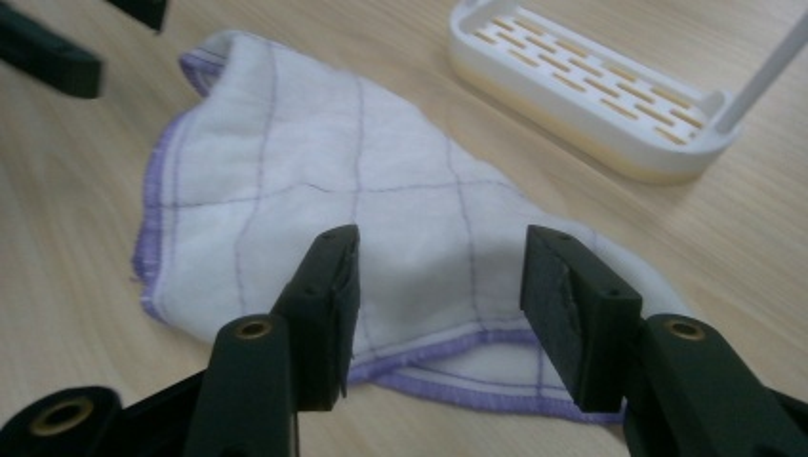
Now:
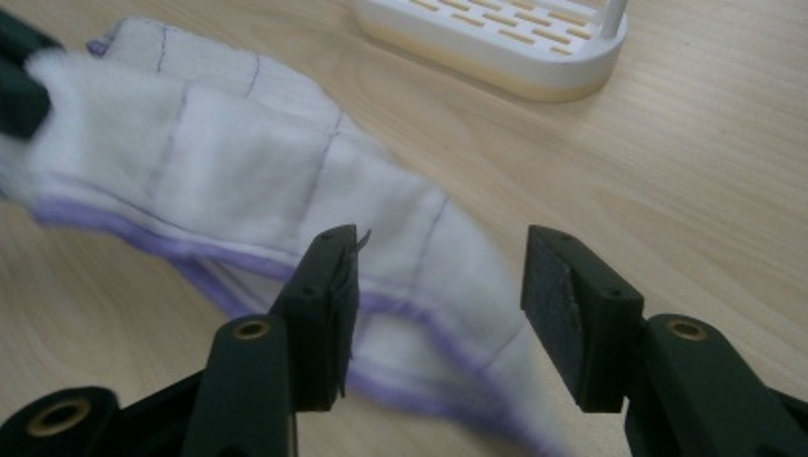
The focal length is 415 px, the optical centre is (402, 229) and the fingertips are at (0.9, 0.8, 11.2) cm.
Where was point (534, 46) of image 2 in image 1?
[637, 123]
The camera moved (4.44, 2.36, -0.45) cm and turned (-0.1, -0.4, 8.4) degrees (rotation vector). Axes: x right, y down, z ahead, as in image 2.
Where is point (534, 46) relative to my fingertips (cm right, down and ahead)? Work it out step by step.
Match in image 1: (637, 123)
Lens distortion: small
Without the rotation = (637, 123) rotated by (0.1, 0.4, -8.4) degrees = (623, 88)
Shift in x = 623 - 534 = 89 px
Pixels from centre = 623 - 402 = 221 px
Depth = (focal length * move right - pixels from centre * move ahead) / shift = (415 * 4.44 - 221 * (-0.45)) / 89 = (1842.6 - (-99.45)) / 89 = 1942.05 / 89 = 21.8 cm
Right of the camera = (x - centre x) * depth / focal length = (534 - 402) * 21.8 / 415 = 6.9 cm
Down from the camera = (y - centre y) * depth / focal length = (46 - 229) * 21.8 / 415 = -9.6 cm
Offset = (right, down, depth) - fingertips = (6.9, -9.6, 21.8) - (0.9, 0.8, 11.2) = (6.0, -10.4, 10.6) cm
Would the fingertips close on that exact spot? no
